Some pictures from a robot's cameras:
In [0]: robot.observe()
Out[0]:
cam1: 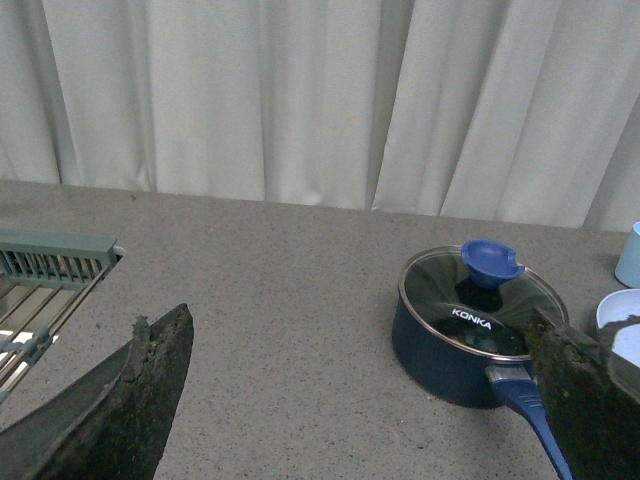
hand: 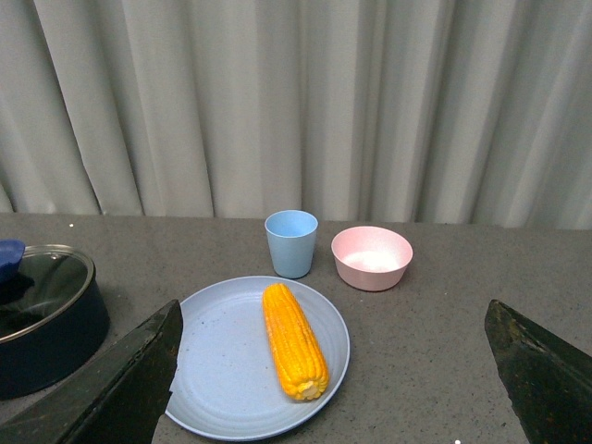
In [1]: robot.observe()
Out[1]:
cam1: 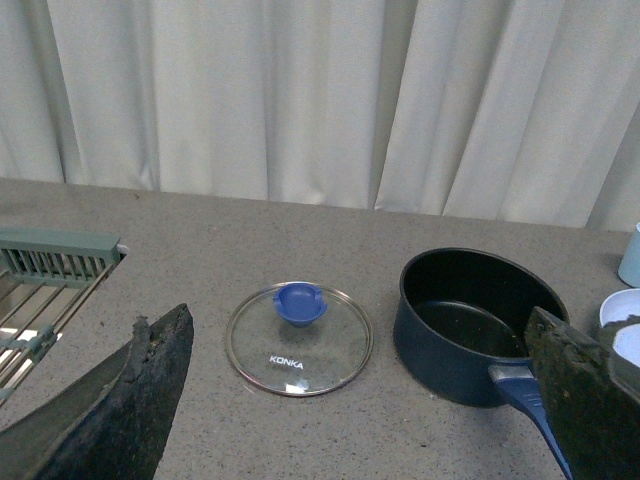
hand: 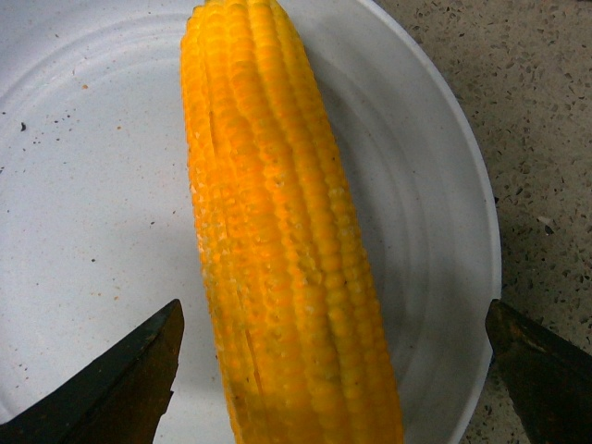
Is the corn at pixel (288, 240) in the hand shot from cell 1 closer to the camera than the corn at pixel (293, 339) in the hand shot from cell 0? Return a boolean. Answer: True
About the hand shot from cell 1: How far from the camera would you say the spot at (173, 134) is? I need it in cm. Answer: Roughly 14.4 centimetres.
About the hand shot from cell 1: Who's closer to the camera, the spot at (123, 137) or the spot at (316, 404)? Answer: The spot at (316, 404).
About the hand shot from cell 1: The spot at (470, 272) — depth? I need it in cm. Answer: Roughly 11.5 centimetres.
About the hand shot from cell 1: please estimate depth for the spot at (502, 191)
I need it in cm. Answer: Roughly 14.0 centimetres.
